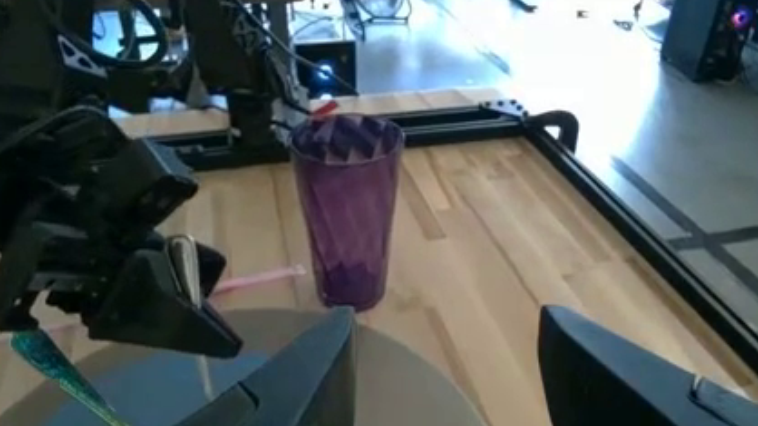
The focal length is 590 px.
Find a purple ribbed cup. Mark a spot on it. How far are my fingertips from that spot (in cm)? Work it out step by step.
Where the fingertips would meet: at (460, 336), depth ≈ 10.9 cm
Purple ribbed cup: at (349, 144), depth ≈ 49.5 cm
Ahead = object depth − fingertip depth = 49.5 − 10.9 = 38.6 cm
Right of the fingertips ≈ -5.6 cm
Down from the fingertips ≈ -9.5 cm
Straight-line distance = √(ahead² + right² + down²) = √(38.6² + (-5.6)² + (-9.5)²) = 40.1 cm
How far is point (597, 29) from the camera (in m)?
3.985
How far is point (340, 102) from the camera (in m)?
0.890
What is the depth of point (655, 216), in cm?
218.5
